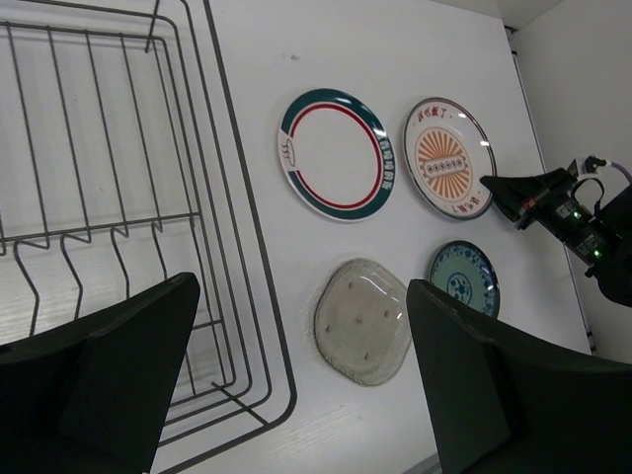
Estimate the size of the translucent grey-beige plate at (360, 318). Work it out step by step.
Physical span ≈ 14.2 cm
Edges: (341, 371), (389, 274)
Apparent span = √((389 - 341)² + (371 - 274)²) = 108 px
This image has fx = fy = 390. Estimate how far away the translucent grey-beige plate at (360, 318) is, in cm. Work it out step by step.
Depth = focal length × physical span / apparent span = 390 × 14.2 / 108 = 51.3 cm
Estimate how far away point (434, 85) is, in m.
0.64
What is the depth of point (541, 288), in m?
0.69
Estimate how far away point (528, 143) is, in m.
0.75
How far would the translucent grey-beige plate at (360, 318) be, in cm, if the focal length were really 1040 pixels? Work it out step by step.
Depth = focal length × physical span / apparent span = 1040 × 14.2 / 108 = 136.7 cm
